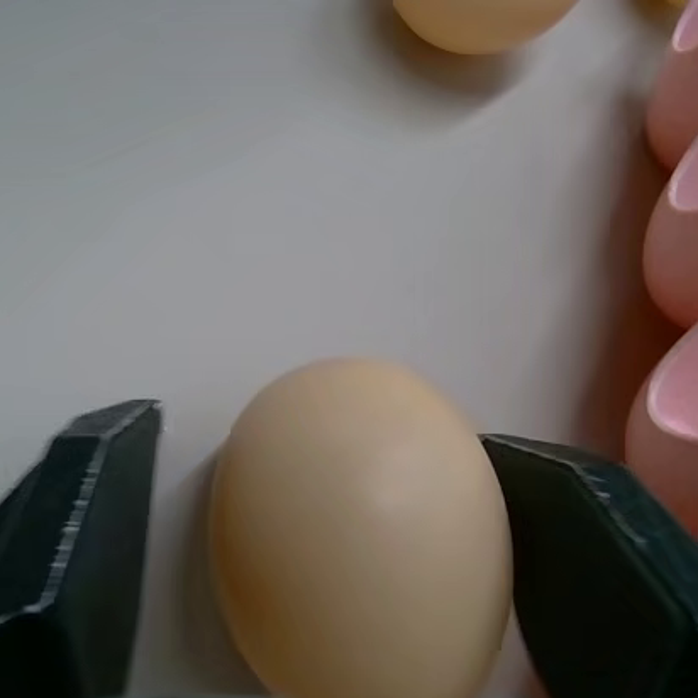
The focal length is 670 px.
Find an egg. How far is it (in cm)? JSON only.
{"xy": [361, 532], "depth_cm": 7.4}
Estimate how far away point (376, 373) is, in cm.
8.7
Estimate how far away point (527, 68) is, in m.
0.15
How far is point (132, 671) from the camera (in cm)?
8.7
